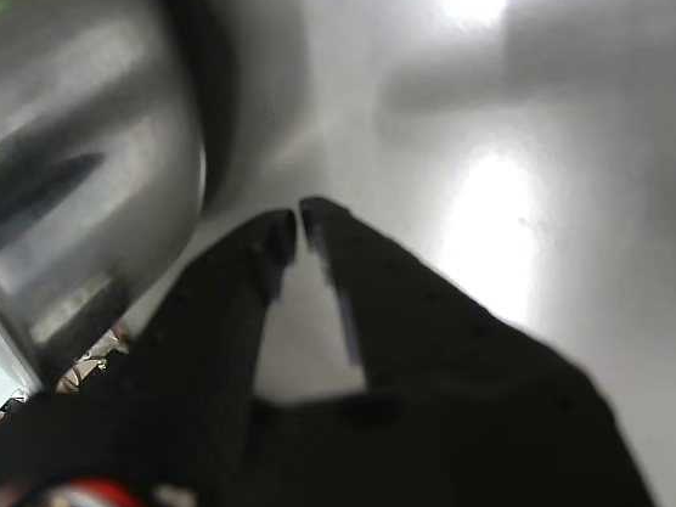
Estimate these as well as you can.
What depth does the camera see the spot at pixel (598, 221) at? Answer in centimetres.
12.1 centimetres
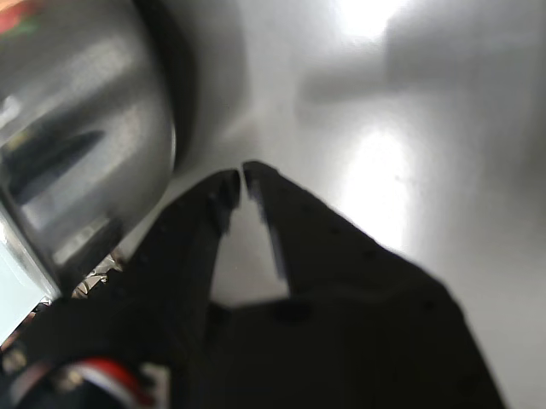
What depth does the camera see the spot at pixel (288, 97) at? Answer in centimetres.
13.8 centimetres
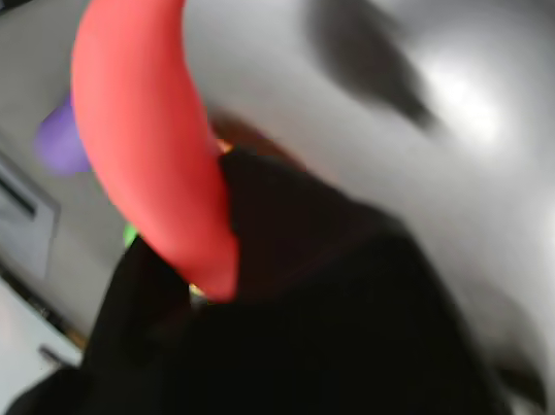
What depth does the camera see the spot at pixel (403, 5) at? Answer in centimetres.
16.0 centimetres
